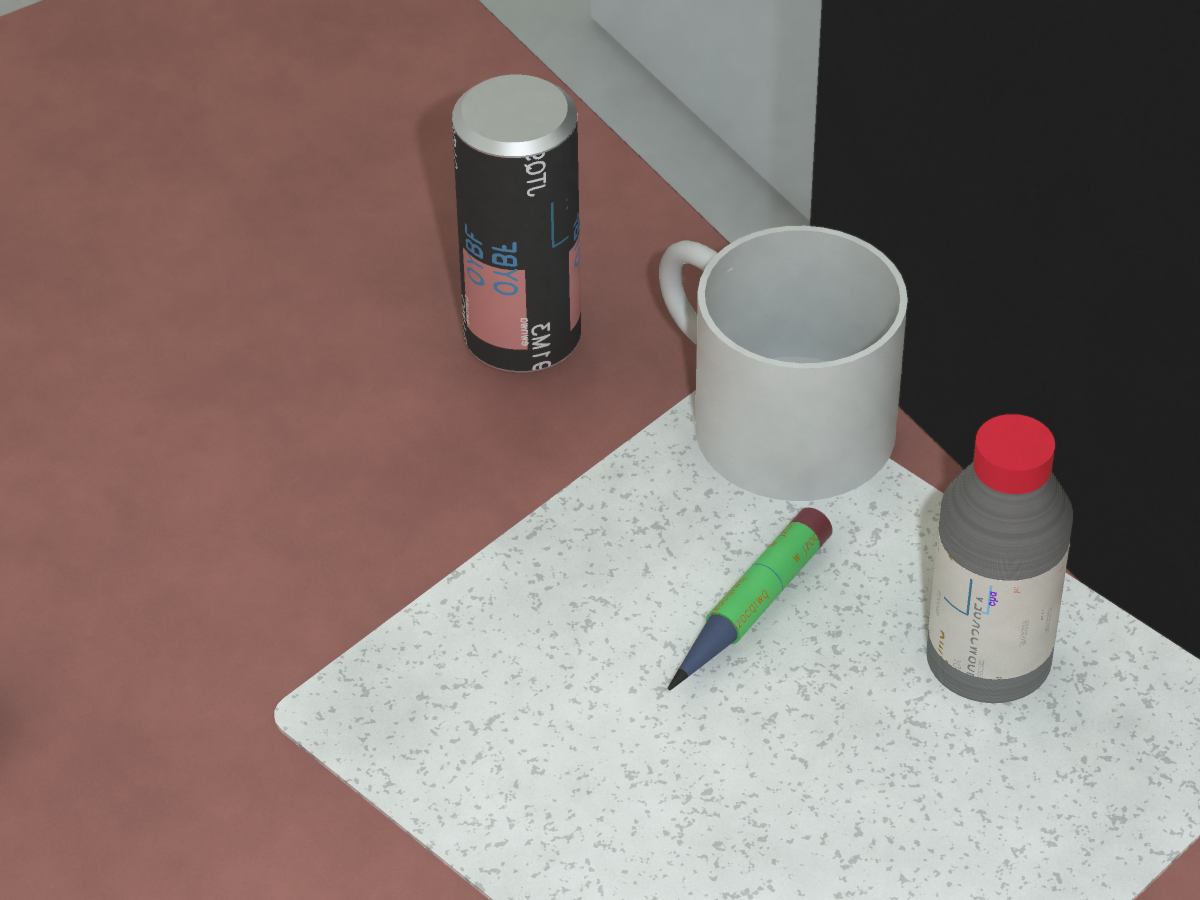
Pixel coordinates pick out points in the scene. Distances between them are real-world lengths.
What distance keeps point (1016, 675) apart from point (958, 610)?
0.042 m

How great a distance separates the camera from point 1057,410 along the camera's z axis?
1919 mm

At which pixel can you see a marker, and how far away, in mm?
(757, 589), 1287 mm

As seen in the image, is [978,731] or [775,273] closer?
[978,731]

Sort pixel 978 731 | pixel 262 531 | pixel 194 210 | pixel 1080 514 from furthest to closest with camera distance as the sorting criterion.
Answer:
pixel 1080 514 > pixel 194 210 > pixel 262 531 > pixel 978 731

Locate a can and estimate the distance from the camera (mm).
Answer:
[518,222], 1333 mm

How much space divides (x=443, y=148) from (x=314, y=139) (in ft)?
0.207

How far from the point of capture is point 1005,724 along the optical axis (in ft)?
4.122

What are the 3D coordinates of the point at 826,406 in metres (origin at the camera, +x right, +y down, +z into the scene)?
(0.094, -0.018, 1.304)

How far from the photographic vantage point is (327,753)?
124.9 centimetres

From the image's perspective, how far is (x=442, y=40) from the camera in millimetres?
1569

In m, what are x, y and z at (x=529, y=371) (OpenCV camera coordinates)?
(-0.031, -0.035, 1.397)

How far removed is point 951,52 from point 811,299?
52.3cm

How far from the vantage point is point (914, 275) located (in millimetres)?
2002

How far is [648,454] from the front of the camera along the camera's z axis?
136.3 cm

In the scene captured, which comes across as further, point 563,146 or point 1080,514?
point 1080,514

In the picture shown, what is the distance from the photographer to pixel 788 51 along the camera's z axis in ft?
8.833

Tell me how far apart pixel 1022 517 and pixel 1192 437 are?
0.633m

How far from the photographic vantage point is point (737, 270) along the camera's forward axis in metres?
1.350
